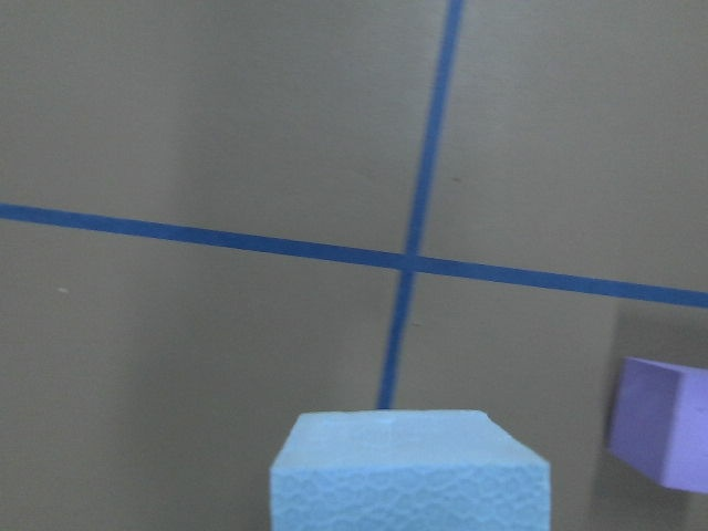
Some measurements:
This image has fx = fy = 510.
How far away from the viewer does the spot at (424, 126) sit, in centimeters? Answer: ~32.9 centimeters
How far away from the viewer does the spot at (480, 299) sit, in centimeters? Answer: ~32.5 centimeters
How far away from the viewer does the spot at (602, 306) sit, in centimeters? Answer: ~32.5 centimeters
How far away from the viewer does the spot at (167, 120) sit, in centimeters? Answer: ~32.8 centimeters
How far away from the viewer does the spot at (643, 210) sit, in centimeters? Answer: ~32.8 centimeters
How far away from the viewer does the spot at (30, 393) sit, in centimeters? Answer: ~32.1 centimeters
